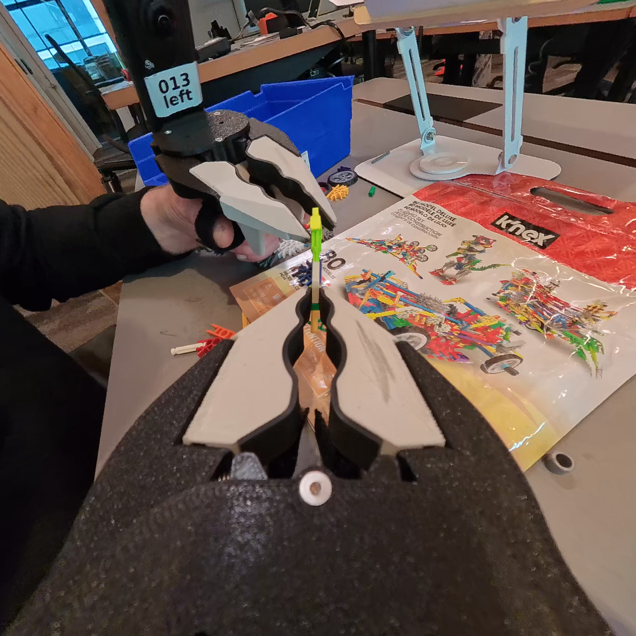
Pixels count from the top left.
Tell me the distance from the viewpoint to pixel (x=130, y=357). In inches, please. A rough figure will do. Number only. 10
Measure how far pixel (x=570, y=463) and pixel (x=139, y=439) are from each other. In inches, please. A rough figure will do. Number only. 7
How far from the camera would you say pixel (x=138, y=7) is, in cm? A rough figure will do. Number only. 15
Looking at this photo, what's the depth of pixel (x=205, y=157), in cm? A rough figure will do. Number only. 19
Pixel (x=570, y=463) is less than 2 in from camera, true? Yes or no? No
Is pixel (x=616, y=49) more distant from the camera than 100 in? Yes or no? No
